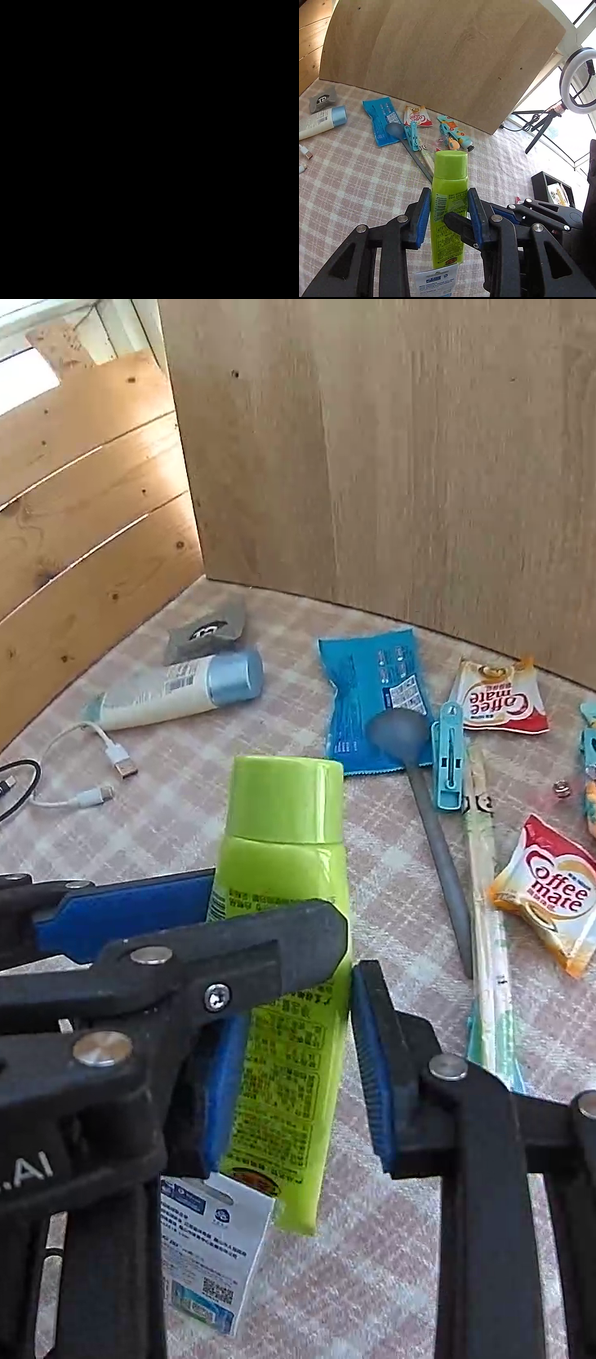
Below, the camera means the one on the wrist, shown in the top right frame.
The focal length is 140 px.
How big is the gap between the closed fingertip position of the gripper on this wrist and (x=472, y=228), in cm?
4.7

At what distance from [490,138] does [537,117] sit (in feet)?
0.637

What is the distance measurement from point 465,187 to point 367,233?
0.082m

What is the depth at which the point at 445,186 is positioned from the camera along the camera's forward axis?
0.347ft

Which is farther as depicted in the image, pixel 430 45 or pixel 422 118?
pixel 422 118

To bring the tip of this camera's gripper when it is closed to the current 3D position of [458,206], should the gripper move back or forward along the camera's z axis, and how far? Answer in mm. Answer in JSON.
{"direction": "back", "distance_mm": 19}

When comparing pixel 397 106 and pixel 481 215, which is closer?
pixel 481 215

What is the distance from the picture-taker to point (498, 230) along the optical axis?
65mm

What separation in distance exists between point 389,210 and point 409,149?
4.43 inches

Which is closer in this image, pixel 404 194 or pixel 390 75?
pixel 404 194

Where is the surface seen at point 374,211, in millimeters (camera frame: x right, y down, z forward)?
(-109, 90, 172)

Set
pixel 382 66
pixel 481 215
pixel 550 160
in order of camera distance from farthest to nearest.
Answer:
1. pixel 550 160
2. pixel 382 66
3. pixel 481 215

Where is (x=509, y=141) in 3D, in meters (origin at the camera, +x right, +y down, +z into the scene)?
(0.205, -0.025, 0.433)

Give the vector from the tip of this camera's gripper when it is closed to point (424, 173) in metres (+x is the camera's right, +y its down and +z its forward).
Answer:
(-0.042, 0.003, 0.111)

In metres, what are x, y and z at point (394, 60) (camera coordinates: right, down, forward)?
(-0.115, -0.192, 0.247)

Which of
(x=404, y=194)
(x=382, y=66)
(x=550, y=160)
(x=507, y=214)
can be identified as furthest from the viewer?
(x=550, y=160)

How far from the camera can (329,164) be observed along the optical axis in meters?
0.170

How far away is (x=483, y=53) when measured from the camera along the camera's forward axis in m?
0.243

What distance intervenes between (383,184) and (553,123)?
29.11 inches

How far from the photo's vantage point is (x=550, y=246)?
4.5 cm

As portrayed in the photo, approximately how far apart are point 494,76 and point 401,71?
0.677 feet

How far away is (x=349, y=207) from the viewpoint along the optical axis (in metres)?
0.155

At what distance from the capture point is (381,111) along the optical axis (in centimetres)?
26.8

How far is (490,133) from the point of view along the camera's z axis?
0.393 meters

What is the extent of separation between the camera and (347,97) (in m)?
0.248

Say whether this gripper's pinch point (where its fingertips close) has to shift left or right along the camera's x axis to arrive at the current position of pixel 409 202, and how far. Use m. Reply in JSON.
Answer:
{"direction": "left", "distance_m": 0.062}

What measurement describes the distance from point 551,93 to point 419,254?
0.627 metres
